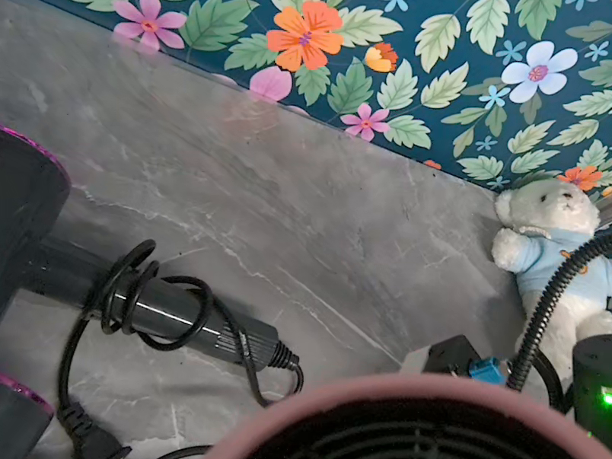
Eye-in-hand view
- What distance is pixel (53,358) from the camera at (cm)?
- ~36.0 cm
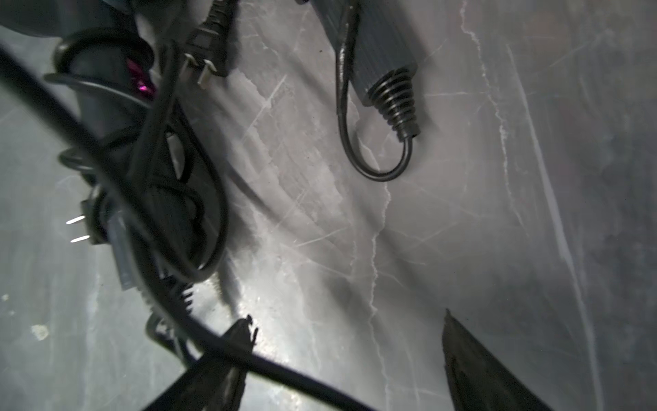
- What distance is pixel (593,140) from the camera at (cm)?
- ~13.2 cm
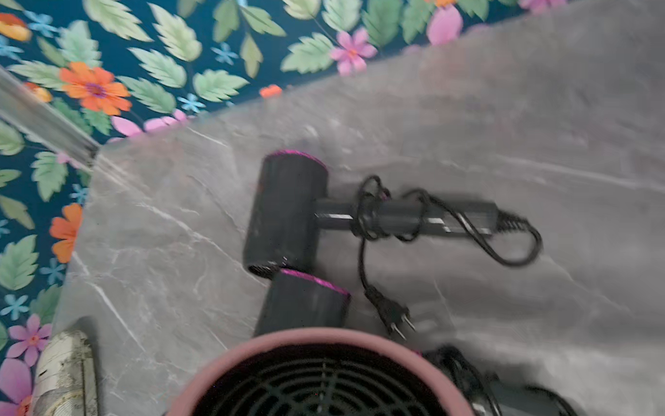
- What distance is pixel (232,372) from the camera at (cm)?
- ~7.5 cm
